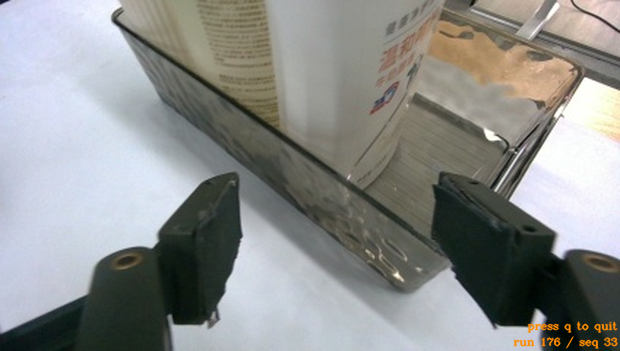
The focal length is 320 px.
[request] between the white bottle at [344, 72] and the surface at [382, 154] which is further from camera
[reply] surface at [382, 154]
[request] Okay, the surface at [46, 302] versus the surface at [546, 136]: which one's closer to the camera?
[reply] surface at [546, 136]
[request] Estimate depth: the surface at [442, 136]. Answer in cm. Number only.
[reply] 24.9
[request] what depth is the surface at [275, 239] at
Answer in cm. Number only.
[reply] 20.9
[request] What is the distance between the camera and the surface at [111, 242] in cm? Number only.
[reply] 21.1
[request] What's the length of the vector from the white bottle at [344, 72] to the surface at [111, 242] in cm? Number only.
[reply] 19.1
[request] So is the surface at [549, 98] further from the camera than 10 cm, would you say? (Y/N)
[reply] Y.
